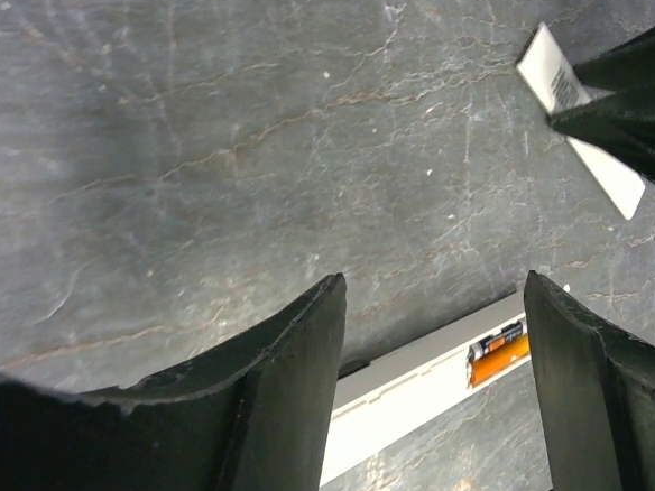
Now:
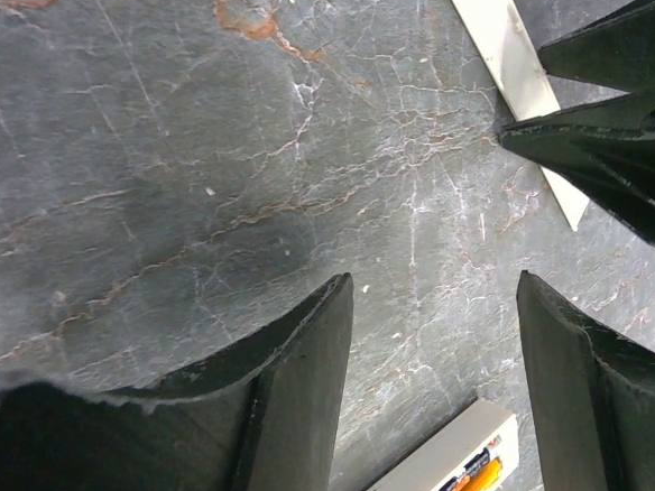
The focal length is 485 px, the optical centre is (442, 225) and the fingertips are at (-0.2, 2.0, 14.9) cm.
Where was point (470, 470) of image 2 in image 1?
[505, 334]
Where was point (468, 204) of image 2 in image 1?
[514, 122]
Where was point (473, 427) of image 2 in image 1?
[510, 310]
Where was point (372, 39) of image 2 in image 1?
out of view
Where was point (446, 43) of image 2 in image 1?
out of view
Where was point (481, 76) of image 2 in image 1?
[529, 17]
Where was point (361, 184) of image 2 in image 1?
[430, 88]
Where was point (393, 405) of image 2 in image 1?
[446, 274]
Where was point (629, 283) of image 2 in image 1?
out of view
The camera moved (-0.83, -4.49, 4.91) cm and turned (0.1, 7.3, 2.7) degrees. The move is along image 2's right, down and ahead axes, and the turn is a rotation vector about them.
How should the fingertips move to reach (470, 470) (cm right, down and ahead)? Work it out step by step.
Match in image 1: (505, 334)
Lens distortion: small
Without the rotation = (505, 334) rotated by (-0.1, -7.3, -2.7) degrees = (448, 332)
Shift in y = 332 − 470 = -138 px
Pixels from centre = 332 − 225 = 107 px
Depth = (focal length × move down − pixels from centre × move ahead) / shift = (485 × (-4.49) − 107 × 4.91) / (-138) = (-2177.65 − 525.37) / (-138) = -2703.02 / (-138) = 19.6 cm
Right of the camera = (x − centre x) × depth / focal length = (470 − 442) × 19.6 / 485 = 1.1 cm
Down from the camera = (y − centre y) × depth / focal length = (470 − 225) × 19.6 / 485 = 9.9 cm
From the fingertips = (right, down, depth) − fingertips = (1.1, 9.9, 19.6) − (-0.2, 2.0, 14.9) = (1.3, 7.9, 4.7) cm
Would closing now pinch that exact spot? no
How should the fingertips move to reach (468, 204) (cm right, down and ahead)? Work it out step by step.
Match in image 1: (514, 122)
Lens distortion: small
Without the rotation = (514, 122) rotated by (-0.1, -7.3, -2.7) degrees = (447, 122)
Shift in y = 122 − 204 = -82 px
Pixels from centre = 122 − 225 = -103 px
Depth = (focal length × move down − pixels from centre × move ahead) / shift = (485 × (-4.49) − (-103) × 4.91) / (-82) = (-2177.65 − (-505.73)) / (-82) = -1671.92 / (-82) = 20.4 cm
Right of the camera = (x − centre x) × depth / focal length = (468 − 442) × 20.4 / 485 = 1.1 cm
Down from the camera = (y − centre y) × depth / focal length = (204 − 225) × 20.4 / 485 = -0.9 cm
From the fingertips = (right, down, depth) − fingertips = (1.1, -0.9, 20.4) − (-0.2, 2.0, 14.9) = (1.3, -2.9, 5.5) cm
Would closing now pinch that exact spot? no
